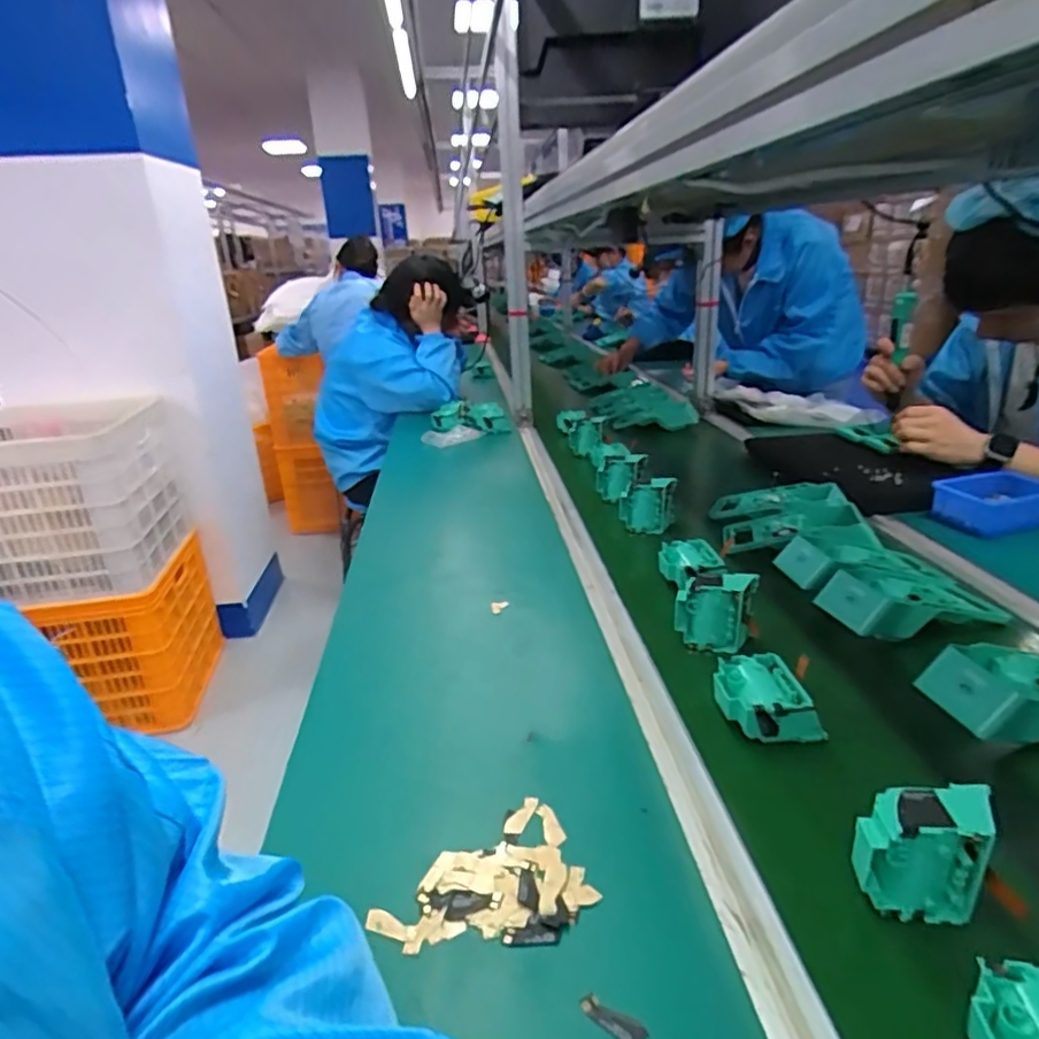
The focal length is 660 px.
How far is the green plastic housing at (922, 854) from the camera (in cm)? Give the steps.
Edges: (851, 850), (993, 850)
Actual size ~ 8.6 cm
Size in the image = 993 - 851 = 142 px
Depth = focal length * actual size / size in the image = 660 * 8.6 / 142 = 40.0 cm
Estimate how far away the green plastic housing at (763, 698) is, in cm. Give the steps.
Edges: (715, 701), (813, 701)
Actual size ~ 8.5 cm
Size in the image = 813 - 715 = 98 px
Depth = focal length * actual size / size in the image = 660 * 8.5 / 98 = 57.2 cm
